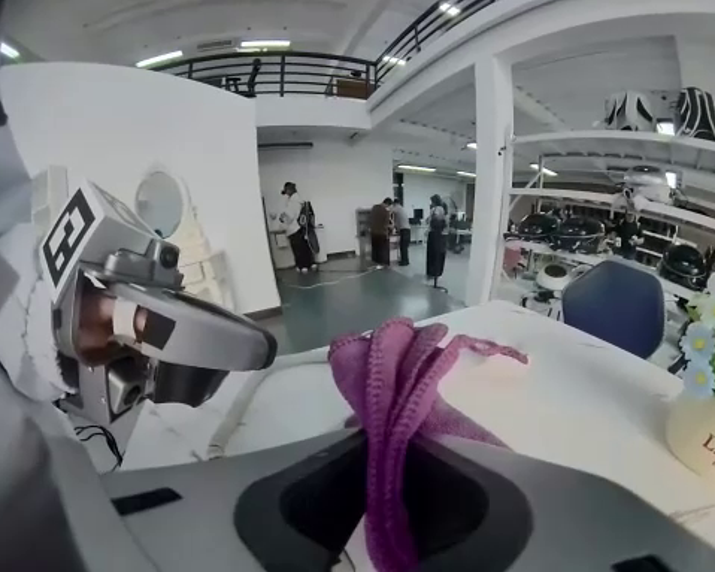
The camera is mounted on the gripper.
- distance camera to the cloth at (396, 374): 9cm
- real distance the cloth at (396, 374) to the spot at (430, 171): 562cm
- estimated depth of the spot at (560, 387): 19cm
